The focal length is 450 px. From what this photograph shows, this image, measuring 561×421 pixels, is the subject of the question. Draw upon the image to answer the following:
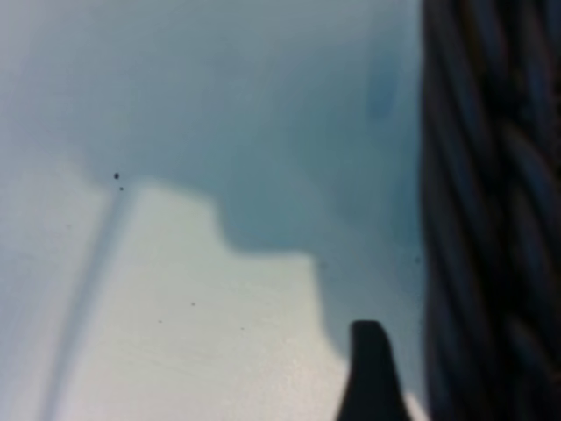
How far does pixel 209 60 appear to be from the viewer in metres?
0.096

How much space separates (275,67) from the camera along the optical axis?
0.096m

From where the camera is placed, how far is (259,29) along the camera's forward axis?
0.311 feet

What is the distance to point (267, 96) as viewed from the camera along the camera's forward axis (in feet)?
0.318

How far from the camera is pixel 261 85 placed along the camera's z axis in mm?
97

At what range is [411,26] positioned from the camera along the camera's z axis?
9.7cm

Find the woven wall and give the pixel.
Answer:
[492, 210]

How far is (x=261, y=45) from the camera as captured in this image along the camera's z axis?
9.6cm

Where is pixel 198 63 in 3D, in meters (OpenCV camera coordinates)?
(-0.018, -0.028, 0.096)

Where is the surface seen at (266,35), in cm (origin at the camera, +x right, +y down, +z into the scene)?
(-0.4, -3.4, 9.5)

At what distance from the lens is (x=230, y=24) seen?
0.311ft
